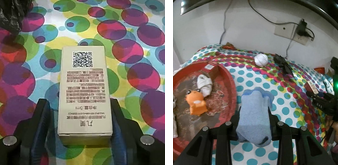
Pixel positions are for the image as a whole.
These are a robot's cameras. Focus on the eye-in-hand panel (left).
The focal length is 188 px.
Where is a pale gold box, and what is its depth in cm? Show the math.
Position in the image: (84, 81)
Edges: (59, 95), (109, 95)
Size in the image = 109 − 59 = 50 px
Real size ≈ 2.8 cm
Distance from the camera = focal length × real size ÷ size in the image = 188 × 2.8 ÷ 50 = 10.5 cm
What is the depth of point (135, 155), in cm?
6.8
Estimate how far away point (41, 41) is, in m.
0.167
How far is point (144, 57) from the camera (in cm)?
15.5
